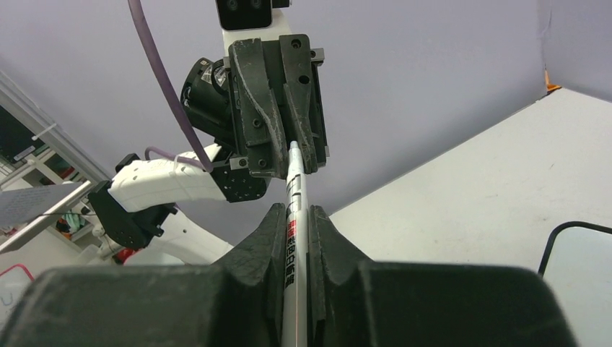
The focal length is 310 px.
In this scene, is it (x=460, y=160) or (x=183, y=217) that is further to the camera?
(x=460, y=160)

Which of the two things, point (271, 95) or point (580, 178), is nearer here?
point (271, 95)

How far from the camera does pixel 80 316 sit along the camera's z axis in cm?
2.9

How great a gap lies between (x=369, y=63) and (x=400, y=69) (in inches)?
3.06

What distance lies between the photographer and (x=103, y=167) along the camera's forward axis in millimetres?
717

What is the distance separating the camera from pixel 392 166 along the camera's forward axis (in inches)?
33.24

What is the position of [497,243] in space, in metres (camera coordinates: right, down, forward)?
(0.342, 0.123, 0.547)

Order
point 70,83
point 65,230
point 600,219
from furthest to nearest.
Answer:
point 65,230 → point 70,83 → point 600,219

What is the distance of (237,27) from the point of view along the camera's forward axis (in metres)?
0.248

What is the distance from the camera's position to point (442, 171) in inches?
29.38

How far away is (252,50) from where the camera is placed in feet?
0.734

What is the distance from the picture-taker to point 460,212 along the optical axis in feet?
2.079

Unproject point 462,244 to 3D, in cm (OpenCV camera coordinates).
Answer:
(29.6, 13.3, 57.9)

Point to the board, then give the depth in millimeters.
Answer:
[577,253], 324 millimeters

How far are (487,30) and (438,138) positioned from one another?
0.268 m

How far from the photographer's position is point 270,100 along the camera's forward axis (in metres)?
0.204

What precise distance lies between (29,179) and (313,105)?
3.085 m

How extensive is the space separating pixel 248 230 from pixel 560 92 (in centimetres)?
85.9
